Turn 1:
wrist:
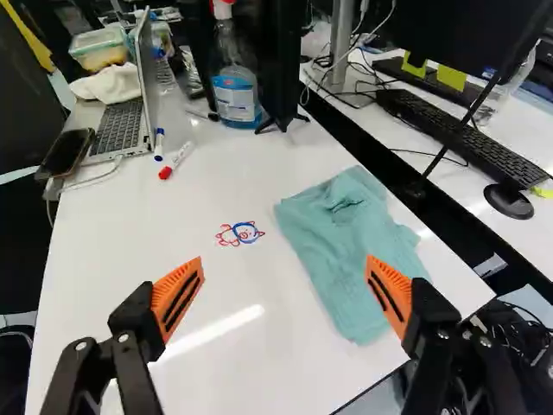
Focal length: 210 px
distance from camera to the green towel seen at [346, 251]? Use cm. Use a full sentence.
From the lens, the green towel seen at [346, 251] is about 30.9 cm away.
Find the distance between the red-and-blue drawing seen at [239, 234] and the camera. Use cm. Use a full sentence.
The camera depth at the red-and-blue drawing seen at [239, 234] is 35.1 cm.
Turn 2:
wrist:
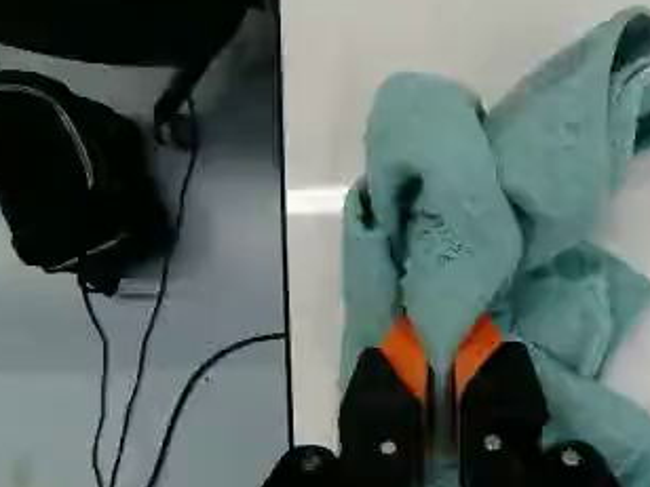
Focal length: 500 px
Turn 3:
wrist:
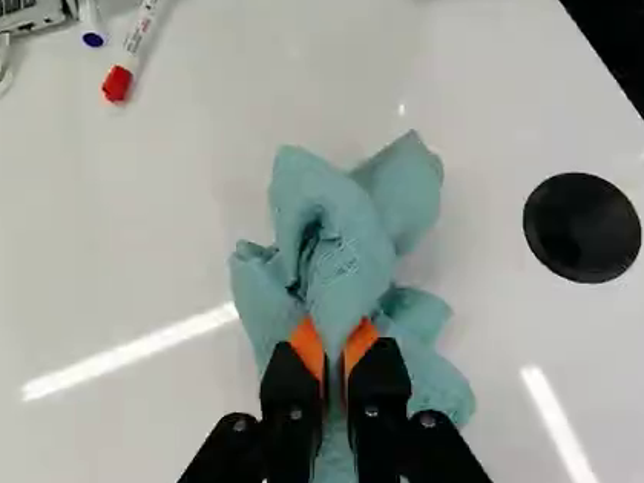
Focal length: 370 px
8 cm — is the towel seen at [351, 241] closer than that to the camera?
No
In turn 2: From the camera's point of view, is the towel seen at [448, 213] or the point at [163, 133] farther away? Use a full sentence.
For the point at [163, 133] versus the towel seen at [448, 213], the deeper object is the point at [163, 133].
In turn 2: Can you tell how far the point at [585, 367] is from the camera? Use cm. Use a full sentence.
Measured from the camera, the point at [585, 367] is 16.9 cm away.
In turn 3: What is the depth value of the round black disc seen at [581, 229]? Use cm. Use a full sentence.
The camera sees the round black disc seen at [581, 229] at a depth of 27.8 cm.
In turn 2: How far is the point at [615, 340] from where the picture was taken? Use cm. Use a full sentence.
Relative to the camera, the point at [615, 340] sits at a depth of 18.7 cm.
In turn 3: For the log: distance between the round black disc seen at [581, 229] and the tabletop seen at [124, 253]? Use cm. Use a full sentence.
The vector from the round black disc seen at [581, 229] to the tabletop seen at [124, 253] has a length of 36.2 cm.
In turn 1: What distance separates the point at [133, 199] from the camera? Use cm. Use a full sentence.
The camera depth at the point at [133, 199] is 39.7 cm.
